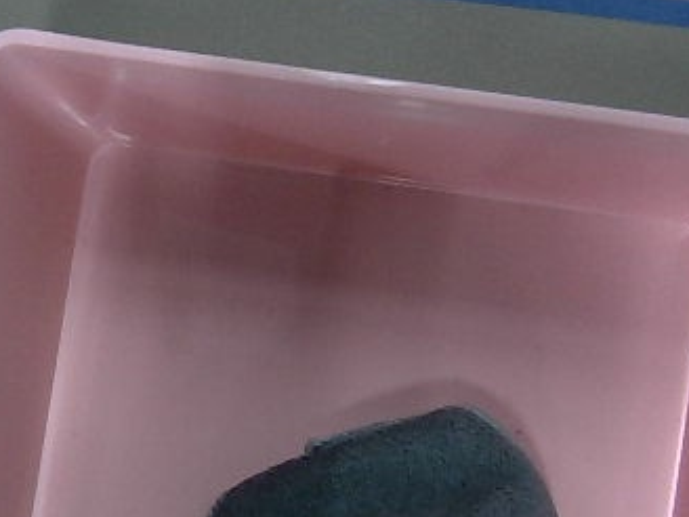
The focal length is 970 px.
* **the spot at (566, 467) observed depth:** 14 inches
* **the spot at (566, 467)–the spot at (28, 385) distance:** 8 inches
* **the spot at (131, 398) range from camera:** 14 inches
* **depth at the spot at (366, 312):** 14 inches
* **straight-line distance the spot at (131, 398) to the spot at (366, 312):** 4 inches
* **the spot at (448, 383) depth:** 14 inches
